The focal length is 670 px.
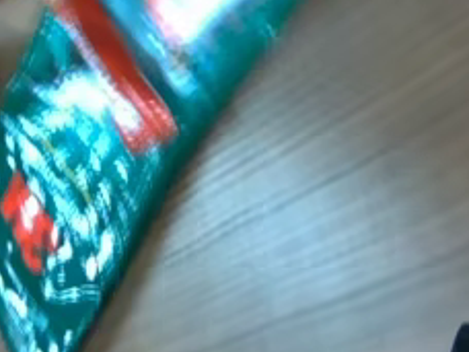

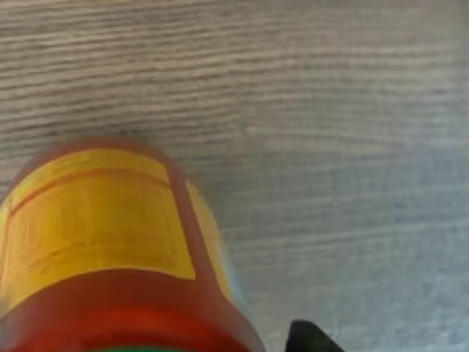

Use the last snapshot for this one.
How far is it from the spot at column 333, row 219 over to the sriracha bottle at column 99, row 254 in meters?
0.142 m.

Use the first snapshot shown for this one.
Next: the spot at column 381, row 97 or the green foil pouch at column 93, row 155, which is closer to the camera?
The spot at column 381, row 97.

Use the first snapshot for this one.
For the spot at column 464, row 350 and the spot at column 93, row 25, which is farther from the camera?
The spot at column 93, row 25.

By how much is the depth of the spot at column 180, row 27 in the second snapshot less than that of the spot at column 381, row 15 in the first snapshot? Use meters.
0.039 m.

